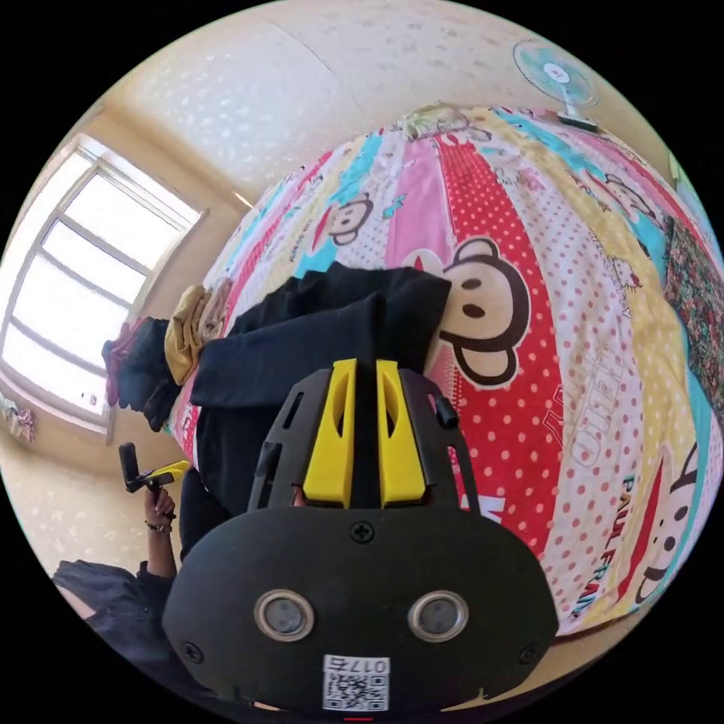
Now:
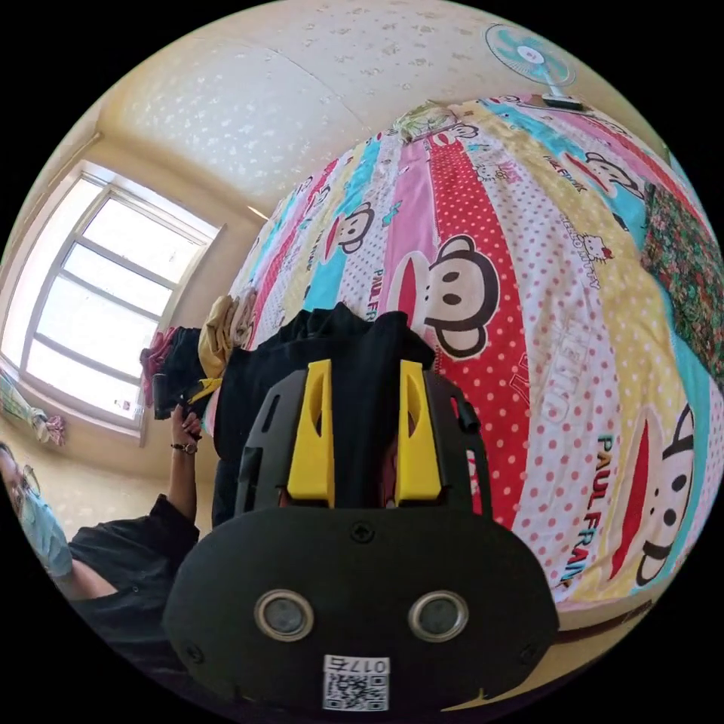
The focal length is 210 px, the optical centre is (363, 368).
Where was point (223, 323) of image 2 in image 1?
[192, 317]
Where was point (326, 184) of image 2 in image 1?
[319, 173]
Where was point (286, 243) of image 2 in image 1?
[269, 232]
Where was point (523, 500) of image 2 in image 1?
[548, 548]
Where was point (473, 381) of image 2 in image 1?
[502, 418]
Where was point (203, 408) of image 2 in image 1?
[168, 411]
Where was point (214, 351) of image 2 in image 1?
[180, 348]
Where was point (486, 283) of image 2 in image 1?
[515, 296]
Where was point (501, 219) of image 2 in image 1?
[527, 226]
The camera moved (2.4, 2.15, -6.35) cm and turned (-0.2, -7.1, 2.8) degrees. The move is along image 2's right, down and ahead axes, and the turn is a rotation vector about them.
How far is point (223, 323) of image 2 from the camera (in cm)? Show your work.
Match in image 1: (192, 317)
Lens distortion: too large to triangulate
Depth ~ 62.9 cm
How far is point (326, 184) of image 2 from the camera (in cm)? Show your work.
Match in image 1: (319, 173)
Lens distortion: too large to triangulate
Depth ~ 74.6 cm
